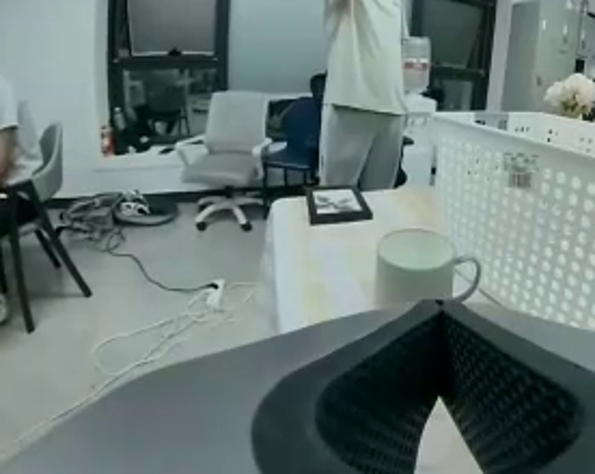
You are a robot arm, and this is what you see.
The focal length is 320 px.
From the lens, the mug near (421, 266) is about 0.3 meters away.
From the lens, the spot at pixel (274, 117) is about 2.7 meters away.
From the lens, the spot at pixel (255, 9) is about 2.4 meters away.
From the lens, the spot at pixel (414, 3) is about 2.3 meters away.
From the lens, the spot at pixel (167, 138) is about 2.9 meters away.
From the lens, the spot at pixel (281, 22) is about 2.5 meters away.
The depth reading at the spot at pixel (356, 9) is 1.1 meters.
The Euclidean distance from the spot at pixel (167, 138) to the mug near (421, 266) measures 3.0 meters.
